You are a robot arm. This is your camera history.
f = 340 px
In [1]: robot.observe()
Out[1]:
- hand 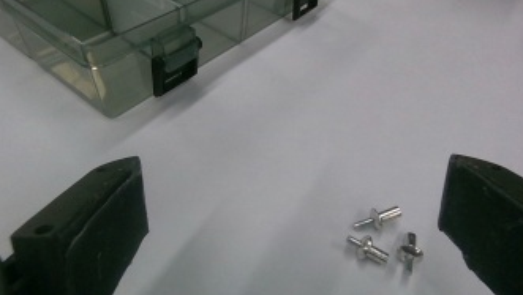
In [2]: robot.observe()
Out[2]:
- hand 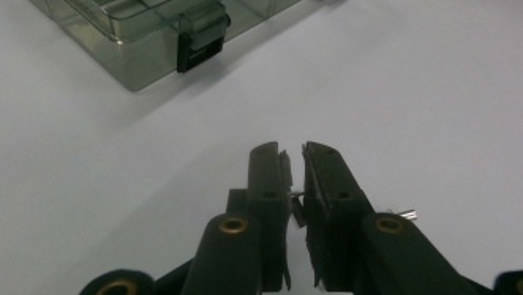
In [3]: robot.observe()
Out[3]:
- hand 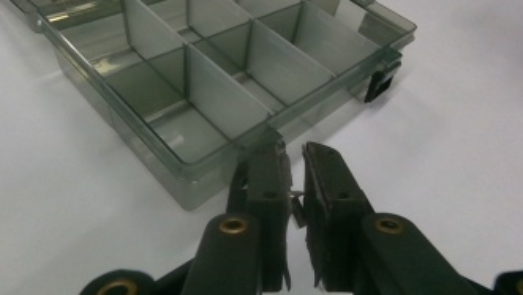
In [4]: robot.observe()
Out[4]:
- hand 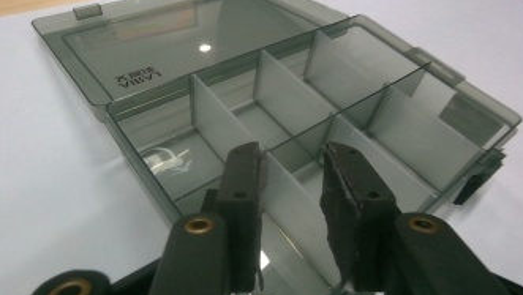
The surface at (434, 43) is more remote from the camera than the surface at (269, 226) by 6 inches.
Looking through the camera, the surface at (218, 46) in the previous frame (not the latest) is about 8 inches away.
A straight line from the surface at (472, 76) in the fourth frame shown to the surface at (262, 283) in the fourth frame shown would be 10 inches long.
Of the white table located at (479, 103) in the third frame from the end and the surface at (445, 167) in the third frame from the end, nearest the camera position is the surface at (445, 167) in the third frame from the end.
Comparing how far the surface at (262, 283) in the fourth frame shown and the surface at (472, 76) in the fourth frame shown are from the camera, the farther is the surface at (472, 76) in the fourth frame shown.
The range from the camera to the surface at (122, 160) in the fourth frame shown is 8 inches.
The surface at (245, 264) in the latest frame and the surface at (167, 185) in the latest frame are 5 inches apart.
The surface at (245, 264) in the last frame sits 3 inches from the camera.
